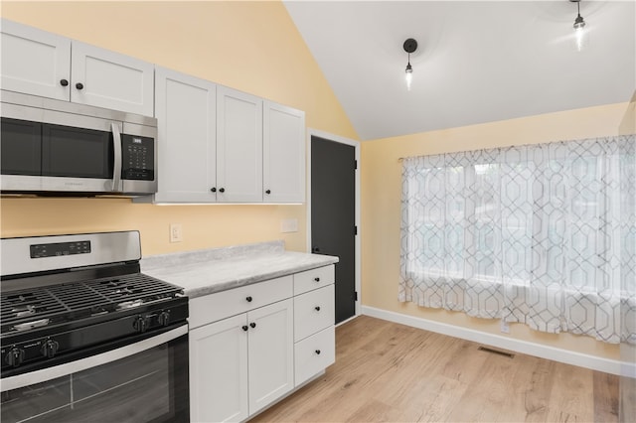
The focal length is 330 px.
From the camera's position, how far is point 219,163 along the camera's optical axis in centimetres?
218

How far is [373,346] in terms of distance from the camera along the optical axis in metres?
3.29

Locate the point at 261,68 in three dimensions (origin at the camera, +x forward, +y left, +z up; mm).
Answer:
(2902, 496, 1269)

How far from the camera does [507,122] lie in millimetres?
3170

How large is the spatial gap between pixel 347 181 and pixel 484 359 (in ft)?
7.54

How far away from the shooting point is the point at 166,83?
1909mm

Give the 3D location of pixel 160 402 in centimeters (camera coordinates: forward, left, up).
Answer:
(152, 73, -89)

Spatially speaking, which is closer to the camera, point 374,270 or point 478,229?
point 478,229

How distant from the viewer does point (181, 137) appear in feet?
6.49

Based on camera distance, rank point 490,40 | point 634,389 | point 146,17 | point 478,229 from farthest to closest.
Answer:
point 478,229, point 490,40, point 146,17, point 634,389

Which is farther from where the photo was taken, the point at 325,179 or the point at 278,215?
the point at 325,179

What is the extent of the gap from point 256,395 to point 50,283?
130cm

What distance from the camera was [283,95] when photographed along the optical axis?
311 centimetres

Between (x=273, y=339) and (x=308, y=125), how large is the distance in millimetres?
2114

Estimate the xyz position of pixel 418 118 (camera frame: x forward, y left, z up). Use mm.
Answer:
(3549, -1090, 1004)

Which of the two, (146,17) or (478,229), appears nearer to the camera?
(146,17)

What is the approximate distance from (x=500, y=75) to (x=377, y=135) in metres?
1.46

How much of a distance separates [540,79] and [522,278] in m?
1.77

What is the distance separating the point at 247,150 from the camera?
2.36m

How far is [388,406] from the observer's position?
7.57 ft

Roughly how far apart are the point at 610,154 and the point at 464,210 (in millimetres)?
1207

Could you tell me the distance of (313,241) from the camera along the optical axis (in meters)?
3.45

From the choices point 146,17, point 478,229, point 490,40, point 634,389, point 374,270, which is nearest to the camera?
point 634,389
